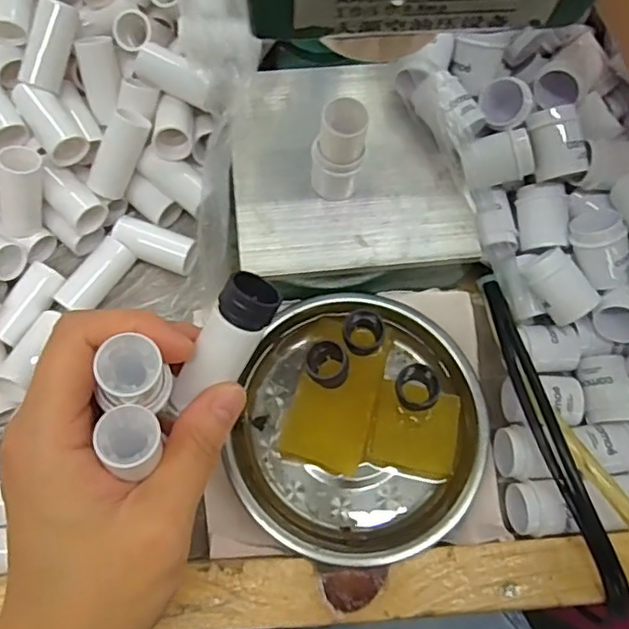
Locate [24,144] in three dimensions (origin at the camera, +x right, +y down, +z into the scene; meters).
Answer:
(-0.155, -0.091, 0.316)

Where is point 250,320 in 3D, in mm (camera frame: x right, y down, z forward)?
(-23, 2, 216)

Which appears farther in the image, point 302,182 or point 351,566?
point 302,182

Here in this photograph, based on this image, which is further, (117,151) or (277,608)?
(117,151)

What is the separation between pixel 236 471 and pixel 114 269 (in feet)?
0.42

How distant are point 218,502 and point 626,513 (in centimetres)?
19.3

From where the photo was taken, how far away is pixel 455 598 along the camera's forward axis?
28.9 centimetres

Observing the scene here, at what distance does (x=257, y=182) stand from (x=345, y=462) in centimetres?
15.1

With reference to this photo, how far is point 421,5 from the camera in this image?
0.499 ft

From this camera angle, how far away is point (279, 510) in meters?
0.30

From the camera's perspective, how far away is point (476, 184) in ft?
1.01

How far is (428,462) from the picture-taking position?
12.35 inches

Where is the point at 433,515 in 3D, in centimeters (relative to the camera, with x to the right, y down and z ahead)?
(5.8, 9.7, 30.1)

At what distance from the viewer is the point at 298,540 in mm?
293

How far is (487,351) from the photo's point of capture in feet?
1.12

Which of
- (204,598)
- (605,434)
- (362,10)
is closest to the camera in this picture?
(362,10)

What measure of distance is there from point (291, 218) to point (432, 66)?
10.7 centimetres

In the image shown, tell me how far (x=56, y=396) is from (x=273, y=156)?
18.1cm

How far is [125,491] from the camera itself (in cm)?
20.1

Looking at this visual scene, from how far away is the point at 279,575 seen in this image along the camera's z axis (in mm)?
287

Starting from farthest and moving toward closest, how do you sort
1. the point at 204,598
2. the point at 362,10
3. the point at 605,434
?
the point at 605,434, the point at 204,598, the point at 362,10

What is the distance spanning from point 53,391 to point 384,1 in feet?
0.49

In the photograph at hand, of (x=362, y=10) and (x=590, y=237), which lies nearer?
(x=362, y=10)
